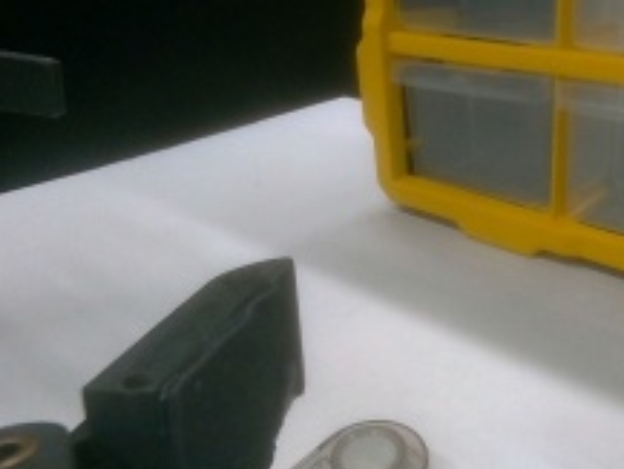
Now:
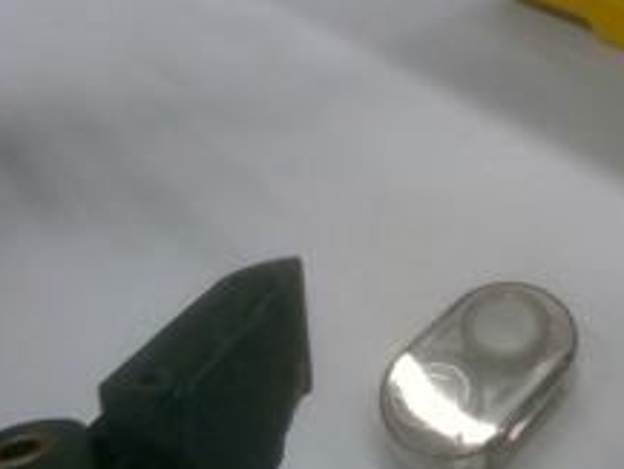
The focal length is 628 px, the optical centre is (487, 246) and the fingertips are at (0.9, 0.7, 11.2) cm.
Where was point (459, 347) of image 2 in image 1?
out of view
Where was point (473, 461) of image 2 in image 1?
out of view
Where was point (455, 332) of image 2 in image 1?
[325, 463]
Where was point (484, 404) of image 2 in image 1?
out of view
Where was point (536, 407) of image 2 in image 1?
out of view
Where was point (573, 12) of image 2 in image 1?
[445, 217]
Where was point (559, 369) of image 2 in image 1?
out of view
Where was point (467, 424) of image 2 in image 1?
out of view
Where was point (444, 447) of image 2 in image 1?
out of view
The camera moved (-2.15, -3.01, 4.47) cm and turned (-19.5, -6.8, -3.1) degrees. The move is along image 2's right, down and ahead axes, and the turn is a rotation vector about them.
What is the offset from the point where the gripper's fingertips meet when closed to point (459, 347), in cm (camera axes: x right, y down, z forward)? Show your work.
Same point in image 1: out of view, so can't triangulate
Depth ≈ 18.1 cm
Right of the camera = (x − centre x) × depth / focal length = (459 − 487) × 18.1 / 628 = -0.8 cm
Down from the camera = (y − centre y) × depth / focal length = (347 − 246) × 18.1 / 628 = 2.9 cm
From the fingertips = (right, down, depth) − fingertips = (-0.8, 2.9, 18.1) − (0.9, 0.7, 11.2) = (-1.7, 2.2, 6.9) cm
Between the fingers? no
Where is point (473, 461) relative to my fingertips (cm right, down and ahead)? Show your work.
Same point in image 1: out of view, so can't triangulate
Depth ≈ 16.5 cm
Right of the camera = (x − centre x) × depth / focal length = (473 − 487) × 16.5 / 628 = -0.4 cm
Down from the camera = (y − centre y) × depth / focal length = (461 − 246) × 16.5 / 628 = 5.6 cm
From the fingertips = (right, down, depth) − fingertips = (-0.4, 5.6, 16.5) − (0.9, 0.7, 11.2) = (-1.3, 4.9, 5.3) cm
Between the fingers? no
